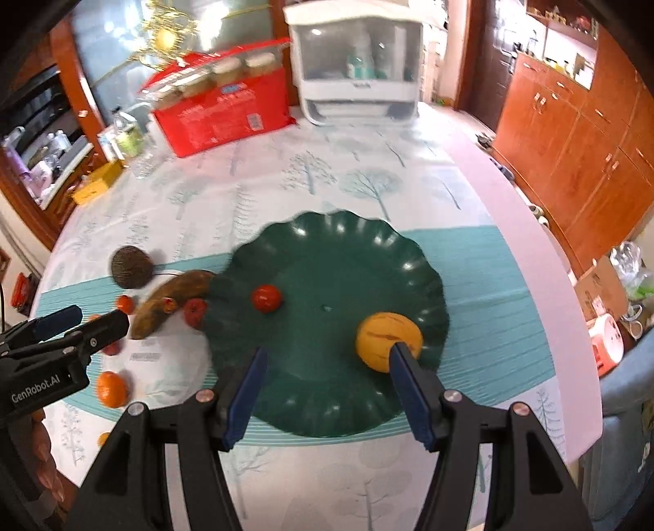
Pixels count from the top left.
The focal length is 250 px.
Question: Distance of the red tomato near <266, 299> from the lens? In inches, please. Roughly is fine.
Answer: About 9 inches

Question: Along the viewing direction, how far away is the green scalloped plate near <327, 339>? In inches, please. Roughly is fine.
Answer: About 9 inches

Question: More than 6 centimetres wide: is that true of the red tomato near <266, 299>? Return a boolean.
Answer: False

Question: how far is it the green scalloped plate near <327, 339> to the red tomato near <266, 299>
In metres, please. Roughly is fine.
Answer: About 0.07 metres

